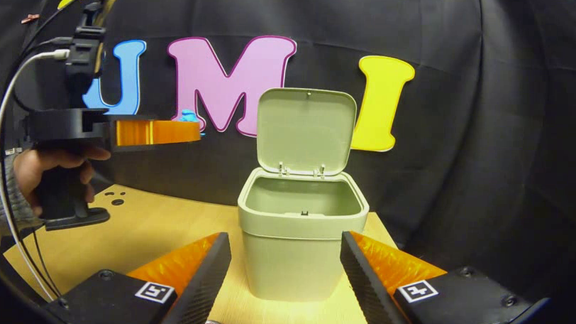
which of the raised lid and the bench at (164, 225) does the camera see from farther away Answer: The bench
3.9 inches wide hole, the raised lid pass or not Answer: No
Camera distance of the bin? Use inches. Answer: Roughly 11.3 inches
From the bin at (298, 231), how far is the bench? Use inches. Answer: Roughly 20.6 inches
